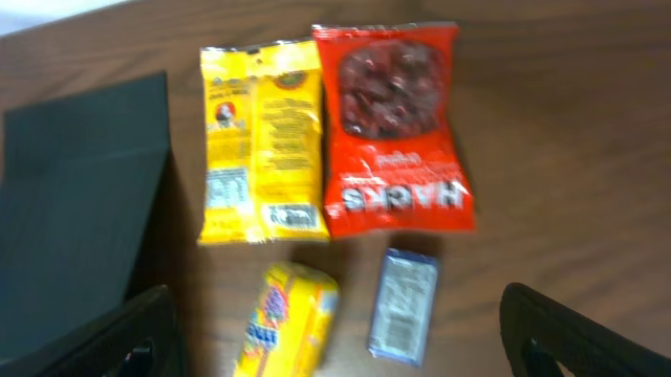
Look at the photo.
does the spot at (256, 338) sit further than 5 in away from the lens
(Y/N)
Y
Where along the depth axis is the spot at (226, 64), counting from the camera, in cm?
30.3 cm
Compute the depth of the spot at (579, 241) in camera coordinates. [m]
0.244 m
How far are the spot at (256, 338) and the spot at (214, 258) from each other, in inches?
3.9 in
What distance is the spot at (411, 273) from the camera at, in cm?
24.4 cm
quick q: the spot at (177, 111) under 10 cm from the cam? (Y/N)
N
